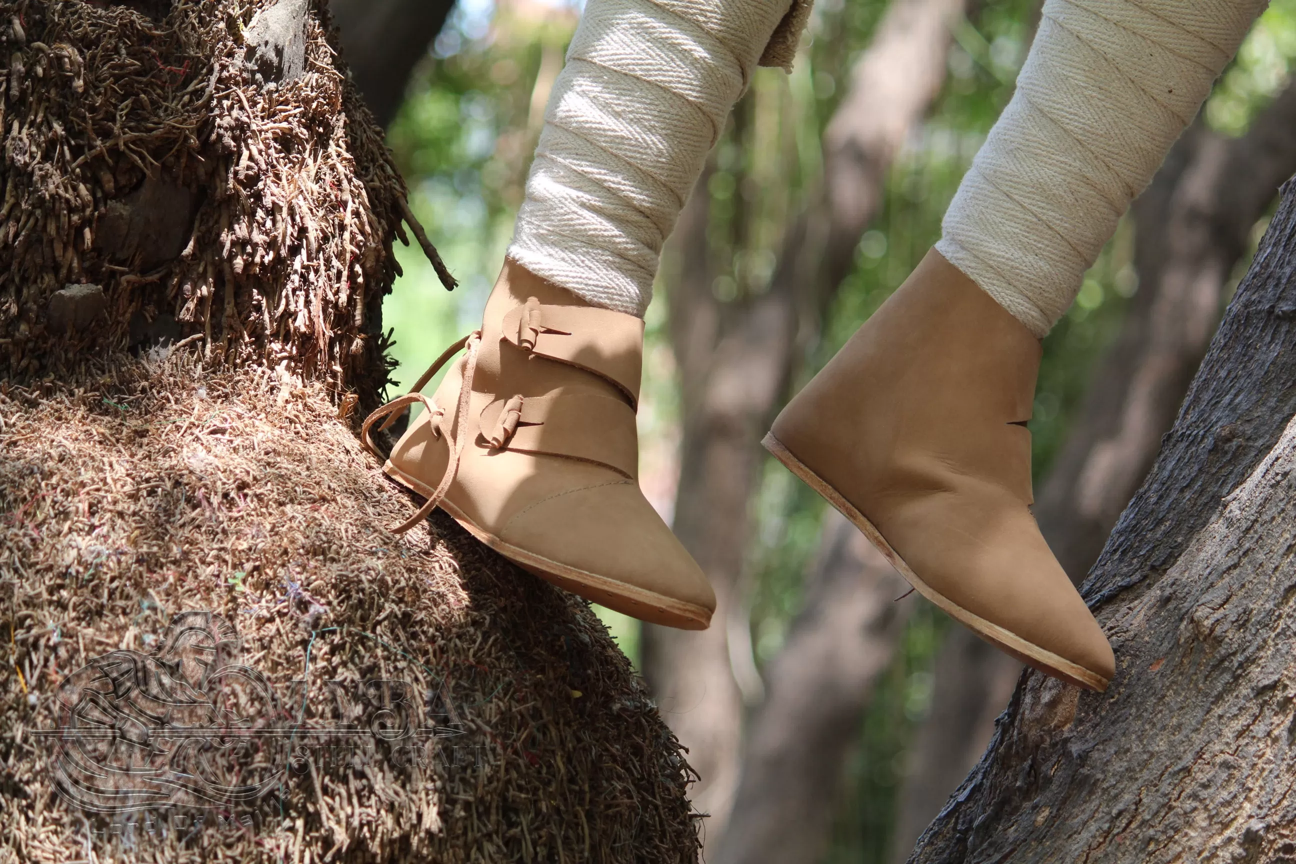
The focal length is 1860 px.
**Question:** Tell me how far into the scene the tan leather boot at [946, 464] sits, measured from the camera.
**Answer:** That's 115.5 cm.

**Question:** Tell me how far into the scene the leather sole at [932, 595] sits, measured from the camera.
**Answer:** That's 112.1 cm.

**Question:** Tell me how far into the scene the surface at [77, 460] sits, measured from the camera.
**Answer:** That's 105.8 cm.

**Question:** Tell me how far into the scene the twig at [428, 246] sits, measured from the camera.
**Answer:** That's 124.0 cm.

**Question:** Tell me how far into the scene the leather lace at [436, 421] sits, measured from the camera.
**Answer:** That's 115.9 cm.

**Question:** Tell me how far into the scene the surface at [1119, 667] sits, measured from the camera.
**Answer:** That's 109.3 cm.

